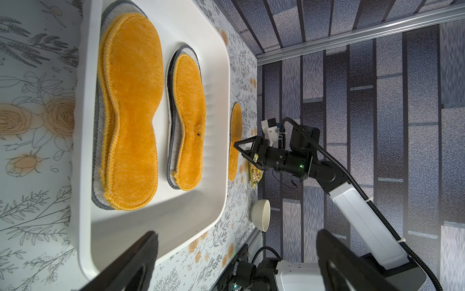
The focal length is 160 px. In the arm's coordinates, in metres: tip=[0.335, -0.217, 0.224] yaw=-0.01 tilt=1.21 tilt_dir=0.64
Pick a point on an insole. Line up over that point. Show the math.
Insole: at (133, 62)
Spot straight below the gripper: (72, 205)
Gap right in the image ≈ 0.023 m
Gap up in the image ≈ 0.160 m
Image right, in the arm's axes = (cos(yaw), sin(yaw)) = (cos(-0.01), sin(-0.01)) = (1.000, -0.010)
Image up, in the arm's axes = (-sin(yaw), cos(yaw)) = (0.010, 1.000)
Move = gap right × image right + gap up × image up = 0.023 × (1.000, -0.010) + 0.160 × (0.010, 1.000) = (0.025, 0.160) m
Target = tip + move = (0.335, -0.217) + (0.025, 0.160) = (0.360, -0.057) m
Distance to move = √(0.025² + 0.160²) = 0.162 m
Lined up to begin with (within 0.02 m)? 0.162 ≥ 0.02, so no
